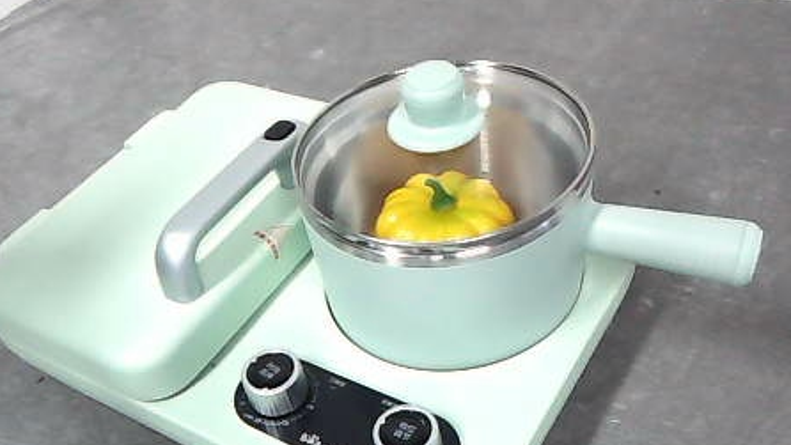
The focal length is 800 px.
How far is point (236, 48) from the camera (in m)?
0.829
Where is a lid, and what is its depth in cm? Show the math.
Pixel: (444, 139)
Edges: (295, 163), (589, 163)
Size in pixels = 589 - 295 = 294 px
Real size: about 15.3 cm
Depth = focal length * real size / size in pixels = 800 * 15.3 / 294 = 41.6 cm
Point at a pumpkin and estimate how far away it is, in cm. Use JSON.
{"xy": [444, 208], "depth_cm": 44.3}
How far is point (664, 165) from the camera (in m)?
0.606
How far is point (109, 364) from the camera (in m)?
0.445
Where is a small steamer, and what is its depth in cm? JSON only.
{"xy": [449, 298], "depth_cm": 39.5}
